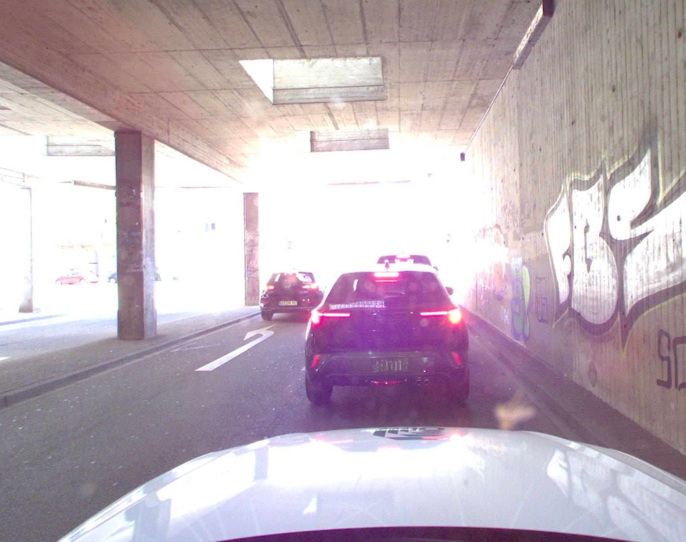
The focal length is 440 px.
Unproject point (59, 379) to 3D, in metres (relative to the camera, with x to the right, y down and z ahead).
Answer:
(-3.58, 1.37, 6.31)

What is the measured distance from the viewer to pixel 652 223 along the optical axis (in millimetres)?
3204

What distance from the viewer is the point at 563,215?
5.14 m

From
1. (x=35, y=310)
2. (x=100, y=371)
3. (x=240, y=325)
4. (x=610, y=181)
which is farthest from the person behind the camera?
(x=35, y=310)

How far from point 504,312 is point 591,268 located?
4.09 meters

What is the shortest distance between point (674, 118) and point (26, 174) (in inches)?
772

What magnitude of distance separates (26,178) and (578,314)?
19.0m

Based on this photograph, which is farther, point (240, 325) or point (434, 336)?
point (240, 325)

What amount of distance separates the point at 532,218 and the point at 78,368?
6983 millimetres

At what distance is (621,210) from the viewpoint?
3.67m

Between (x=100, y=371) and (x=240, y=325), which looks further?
(x=240, y=325)

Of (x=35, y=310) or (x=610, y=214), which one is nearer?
(x=610, y=214)

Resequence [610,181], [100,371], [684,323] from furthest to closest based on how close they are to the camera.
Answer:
[100,371]
[610,181]
[684,323]

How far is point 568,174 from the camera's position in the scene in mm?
4899

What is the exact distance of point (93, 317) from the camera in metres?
15.9

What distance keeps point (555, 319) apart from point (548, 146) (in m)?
2.33

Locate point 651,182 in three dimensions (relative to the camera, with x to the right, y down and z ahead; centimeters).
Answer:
(251, -71, 319)

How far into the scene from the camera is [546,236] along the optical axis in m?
5.74

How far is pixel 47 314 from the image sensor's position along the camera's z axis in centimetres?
1694

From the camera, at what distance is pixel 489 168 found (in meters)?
9.48

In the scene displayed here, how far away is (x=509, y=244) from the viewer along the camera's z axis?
782cm

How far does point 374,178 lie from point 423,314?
1307cm

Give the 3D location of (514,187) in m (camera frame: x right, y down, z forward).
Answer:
(3.10, -1.47, 7.38)
